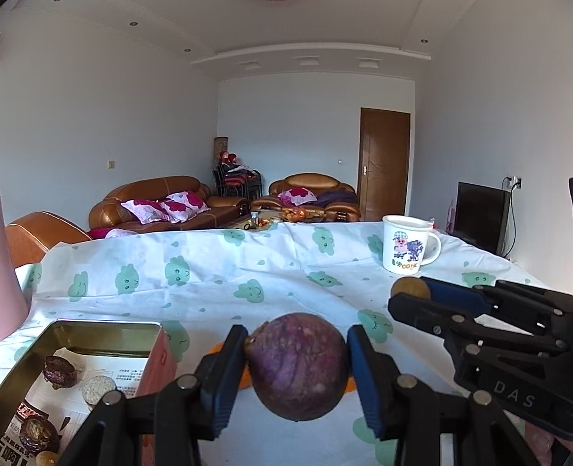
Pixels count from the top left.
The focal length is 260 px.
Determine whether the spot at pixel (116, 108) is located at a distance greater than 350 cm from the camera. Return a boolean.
False
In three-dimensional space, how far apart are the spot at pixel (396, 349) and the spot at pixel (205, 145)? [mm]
Around 4662 mm, point to point.
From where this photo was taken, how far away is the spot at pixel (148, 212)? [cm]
That's 224.8 cm.
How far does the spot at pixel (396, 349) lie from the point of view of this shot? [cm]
It's about 23.8 cm away.
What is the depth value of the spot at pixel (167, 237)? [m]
Maybe 0.445 m.
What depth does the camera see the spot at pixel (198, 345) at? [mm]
Somewhere near 251 mm.
